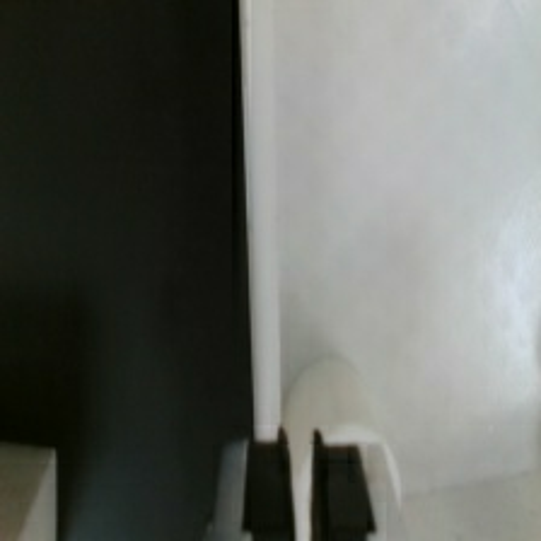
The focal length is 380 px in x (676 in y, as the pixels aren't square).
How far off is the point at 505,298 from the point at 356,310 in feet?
0.185

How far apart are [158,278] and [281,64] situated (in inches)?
2.21

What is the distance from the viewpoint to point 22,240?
0.120 meters

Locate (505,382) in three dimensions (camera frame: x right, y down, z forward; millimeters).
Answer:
(89, 25, 147)

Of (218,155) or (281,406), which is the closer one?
(281,406)

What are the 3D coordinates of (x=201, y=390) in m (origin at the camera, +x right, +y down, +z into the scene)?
(-0.026, 0.025, 0.135)

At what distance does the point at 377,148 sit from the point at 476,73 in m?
0.034

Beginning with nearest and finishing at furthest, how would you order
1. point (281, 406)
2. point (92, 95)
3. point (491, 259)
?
point (281, 406)
point (92, 95)
point (491, 259)

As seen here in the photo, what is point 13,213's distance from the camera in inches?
4.67

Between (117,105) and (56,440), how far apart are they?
2.74 inches

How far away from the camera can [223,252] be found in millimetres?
127

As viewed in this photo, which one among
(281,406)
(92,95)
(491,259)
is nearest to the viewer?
(281,406)

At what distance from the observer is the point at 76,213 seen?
12.1 cm

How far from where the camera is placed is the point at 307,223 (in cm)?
12.8

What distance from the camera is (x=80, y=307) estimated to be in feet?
0.413

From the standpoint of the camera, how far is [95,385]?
0.131 metres

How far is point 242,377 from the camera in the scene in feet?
0.422

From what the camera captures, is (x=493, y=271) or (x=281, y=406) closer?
(x=281, y=406)

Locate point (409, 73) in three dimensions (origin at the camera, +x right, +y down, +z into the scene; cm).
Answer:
(4.3, -3.5, 12.3)

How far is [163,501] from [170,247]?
55mm

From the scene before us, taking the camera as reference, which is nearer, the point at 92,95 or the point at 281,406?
the point at 281,406

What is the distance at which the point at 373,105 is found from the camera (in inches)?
4.87

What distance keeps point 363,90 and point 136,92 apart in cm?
7.1
